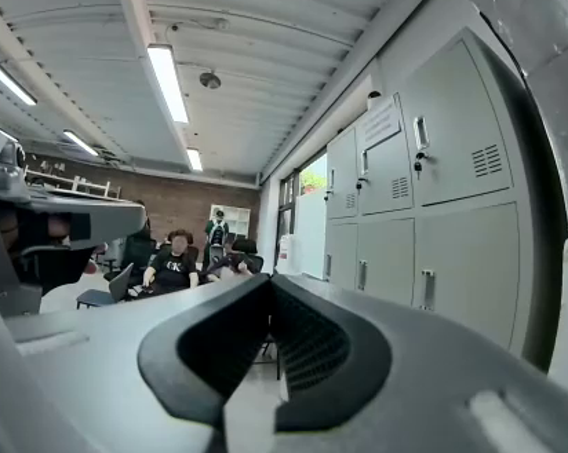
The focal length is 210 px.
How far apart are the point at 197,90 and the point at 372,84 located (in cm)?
192.6

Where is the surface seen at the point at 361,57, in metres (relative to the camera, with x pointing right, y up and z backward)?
(0.649, 1.296, -1.234)

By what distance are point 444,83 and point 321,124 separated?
1.944m

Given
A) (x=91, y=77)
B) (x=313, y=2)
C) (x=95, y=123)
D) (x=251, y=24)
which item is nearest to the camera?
(x=313, y=2)

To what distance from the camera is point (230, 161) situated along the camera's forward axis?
171.27 inches

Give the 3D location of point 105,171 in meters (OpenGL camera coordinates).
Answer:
(-4.307, 1.090, -3.921)

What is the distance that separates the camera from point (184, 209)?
14.607 ft

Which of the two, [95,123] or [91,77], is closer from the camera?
[91,77]

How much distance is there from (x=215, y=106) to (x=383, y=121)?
239.4 cm

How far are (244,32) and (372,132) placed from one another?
1445 mm

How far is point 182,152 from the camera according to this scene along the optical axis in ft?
11.060

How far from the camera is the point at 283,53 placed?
4.677ft

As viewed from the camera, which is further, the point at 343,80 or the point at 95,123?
the point at 95,123

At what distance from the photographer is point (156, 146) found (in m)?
3.532

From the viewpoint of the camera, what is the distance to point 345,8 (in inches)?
37.43

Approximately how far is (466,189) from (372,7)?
1.560 metres

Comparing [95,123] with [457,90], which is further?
[95,123]

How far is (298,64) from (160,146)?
328.5 cm

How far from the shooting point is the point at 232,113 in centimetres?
248.7

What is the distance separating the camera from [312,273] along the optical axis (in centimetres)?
295.2

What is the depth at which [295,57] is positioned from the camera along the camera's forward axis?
4.838 ft

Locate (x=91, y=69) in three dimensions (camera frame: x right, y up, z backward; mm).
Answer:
(-2250, 1648, -1371)

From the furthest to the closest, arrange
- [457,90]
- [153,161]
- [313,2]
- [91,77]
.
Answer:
[153,161], [91,77], [313,2], [457,90]
